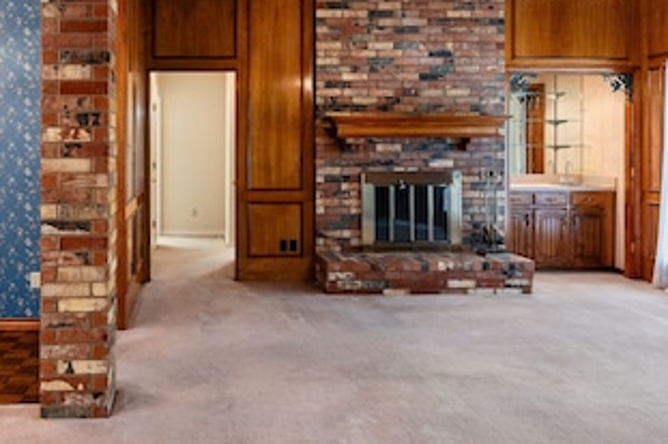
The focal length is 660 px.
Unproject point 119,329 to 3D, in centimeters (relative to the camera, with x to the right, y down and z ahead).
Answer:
(-144, 71, 434)

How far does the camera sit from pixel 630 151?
670 centimetres

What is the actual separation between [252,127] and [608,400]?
3622 mm

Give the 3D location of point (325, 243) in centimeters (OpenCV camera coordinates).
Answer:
(-11, 18, 610)

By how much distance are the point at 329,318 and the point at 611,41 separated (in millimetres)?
3923

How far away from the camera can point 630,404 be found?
11.6 feet

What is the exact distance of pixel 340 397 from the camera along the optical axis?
338 centimetres

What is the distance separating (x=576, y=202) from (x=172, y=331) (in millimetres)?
4325

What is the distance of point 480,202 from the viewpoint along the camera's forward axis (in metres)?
6.34

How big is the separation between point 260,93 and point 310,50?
61 cm

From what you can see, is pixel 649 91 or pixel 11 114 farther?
pixel 649 91

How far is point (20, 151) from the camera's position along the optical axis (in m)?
4.18

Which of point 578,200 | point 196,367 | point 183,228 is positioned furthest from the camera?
point 183,228

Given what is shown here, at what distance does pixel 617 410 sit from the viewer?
11.3 feet

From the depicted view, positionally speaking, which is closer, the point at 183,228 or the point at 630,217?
the point at 630,217

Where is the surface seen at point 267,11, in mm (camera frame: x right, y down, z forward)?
(-619, -1954, 5893)

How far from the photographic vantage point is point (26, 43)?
4099 mm

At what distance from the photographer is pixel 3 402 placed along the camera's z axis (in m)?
3.09

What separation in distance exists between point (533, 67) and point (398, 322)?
306 cm

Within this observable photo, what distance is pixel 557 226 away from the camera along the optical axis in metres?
6.88

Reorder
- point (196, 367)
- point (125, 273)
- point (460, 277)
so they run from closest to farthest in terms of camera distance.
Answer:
1. point (196, 367)
2. point (125, 273)
3. point (460, 277)

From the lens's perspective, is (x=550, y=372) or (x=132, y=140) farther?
(x=132, y=140)

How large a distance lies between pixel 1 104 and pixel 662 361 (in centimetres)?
438
